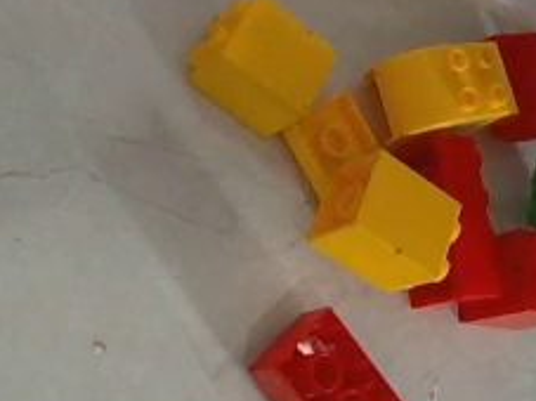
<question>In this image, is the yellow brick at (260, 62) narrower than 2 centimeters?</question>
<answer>No.</answer>
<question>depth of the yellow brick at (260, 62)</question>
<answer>33.2 centimeters.</answer>
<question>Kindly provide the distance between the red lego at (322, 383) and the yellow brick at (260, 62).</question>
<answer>11.3 centimeters.</answer>
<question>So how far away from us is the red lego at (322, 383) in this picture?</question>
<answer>31.5 centimeters.</answer>
